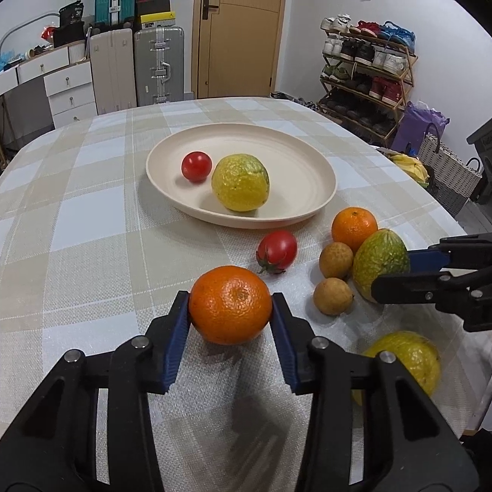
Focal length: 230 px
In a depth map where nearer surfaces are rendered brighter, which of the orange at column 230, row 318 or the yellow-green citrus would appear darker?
the yellow-green citrus
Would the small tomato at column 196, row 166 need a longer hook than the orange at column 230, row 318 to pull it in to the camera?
yes
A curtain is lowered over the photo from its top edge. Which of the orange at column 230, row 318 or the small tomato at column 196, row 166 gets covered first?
the small tomato
